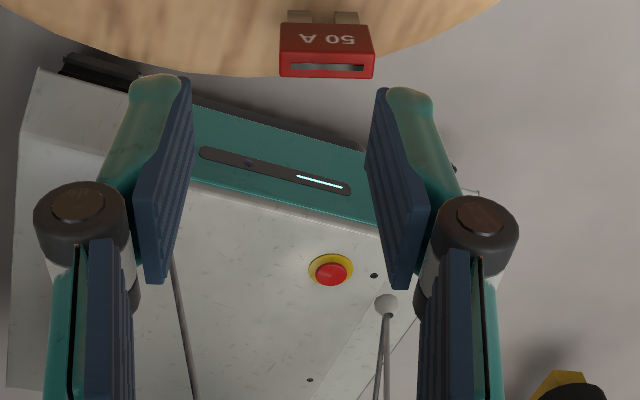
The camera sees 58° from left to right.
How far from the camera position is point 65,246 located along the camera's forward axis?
9.4cm

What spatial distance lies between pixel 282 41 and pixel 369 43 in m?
0.027

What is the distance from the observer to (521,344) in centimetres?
108.3

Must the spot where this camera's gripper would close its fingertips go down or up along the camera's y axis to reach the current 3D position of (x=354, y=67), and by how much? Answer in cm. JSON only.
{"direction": "up", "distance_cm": 3.0}

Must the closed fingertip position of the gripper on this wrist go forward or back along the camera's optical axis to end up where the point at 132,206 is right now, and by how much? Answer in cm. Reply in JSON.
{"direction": "back", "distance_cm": 2.4}

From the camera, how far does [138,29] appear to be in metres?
0.201

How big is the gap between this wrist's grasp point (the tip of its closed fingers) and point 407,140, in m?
0.030

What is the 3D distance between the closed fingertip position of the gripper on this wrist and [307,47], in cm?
5.3

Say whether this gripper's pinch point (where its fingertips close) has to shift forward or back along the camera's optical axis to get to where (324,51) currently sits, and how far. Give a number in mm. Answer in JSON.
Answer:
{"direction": "forward", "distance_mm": 38}

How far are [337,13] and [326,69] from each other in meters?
0.033

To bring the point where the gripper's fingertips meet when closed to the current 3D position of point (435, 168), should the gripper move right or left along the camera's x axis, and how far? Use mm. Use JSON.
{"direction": "right", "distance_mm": 32}

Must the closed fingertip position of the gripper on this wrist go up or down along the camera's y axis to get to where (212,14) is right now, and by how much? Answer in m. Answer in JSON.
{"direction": "up", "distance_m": 0.053}

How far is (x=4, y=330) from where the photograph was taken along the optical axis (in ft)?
3.260

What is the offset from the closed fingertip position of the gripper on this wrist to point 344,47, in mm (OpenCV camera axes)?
(16, -36, 40)

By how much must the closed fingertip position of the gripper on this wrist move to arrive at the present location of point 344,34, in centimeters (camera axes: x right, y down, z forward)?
(1.6, -4.2, 4.8)

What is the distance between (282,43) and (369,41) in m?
0.027

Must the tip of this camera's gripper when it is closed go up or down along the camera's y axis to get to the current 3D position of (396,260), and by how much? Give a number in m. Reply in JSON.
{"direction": "down", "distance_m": 0.022}

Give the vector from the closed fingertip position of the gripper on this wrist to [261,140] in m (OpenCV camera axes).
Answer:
(-0.055, -0.055, 0.497)

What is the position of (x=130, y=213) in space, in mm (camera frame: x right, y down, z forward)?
(-37, 3, 113)

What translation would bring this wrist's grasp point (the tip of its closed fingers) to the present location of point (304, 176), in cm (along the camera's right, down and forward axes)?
(-0.8, -1.4, 47.3)
